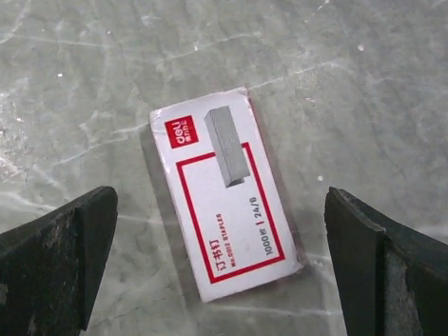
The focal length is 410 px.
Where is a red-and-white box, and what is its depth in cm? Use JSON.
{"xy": [237, 235], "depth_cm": 14.3}
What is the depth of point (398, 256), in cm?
8.4
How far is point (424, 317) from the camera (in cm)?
7.2
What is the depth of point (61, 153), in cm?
15.6
